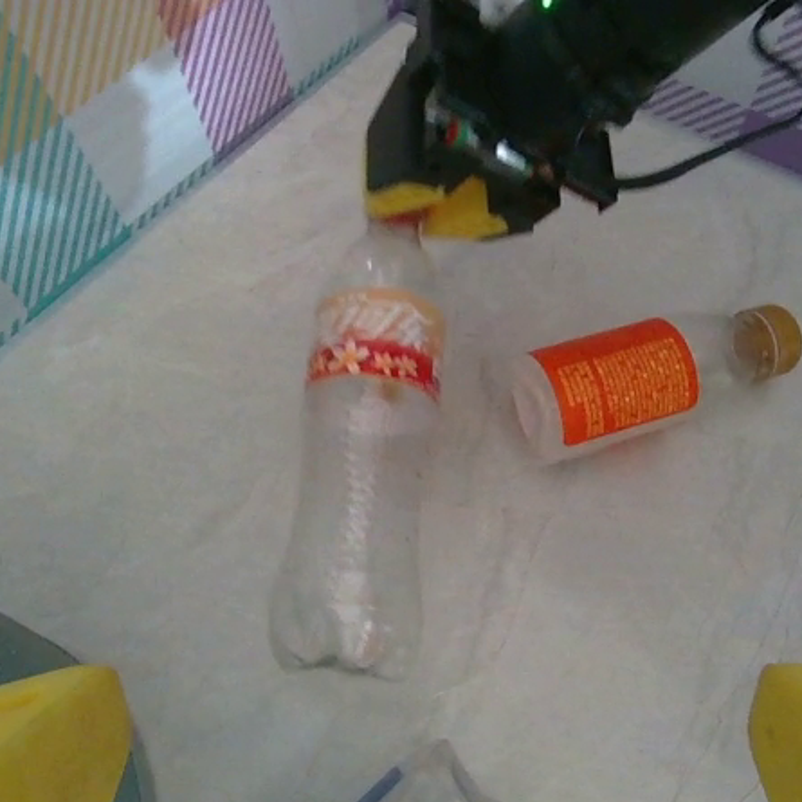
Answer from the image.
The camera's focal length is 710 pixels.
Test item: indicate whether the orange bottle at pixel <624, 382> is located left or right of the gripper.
right
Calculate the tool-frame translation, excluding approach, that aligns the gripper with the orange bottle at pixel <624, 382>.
right: 3.6 inches; down: 2.2 inches
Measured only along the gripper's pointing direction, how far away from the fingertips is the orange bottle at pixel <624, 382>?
9.8 inches
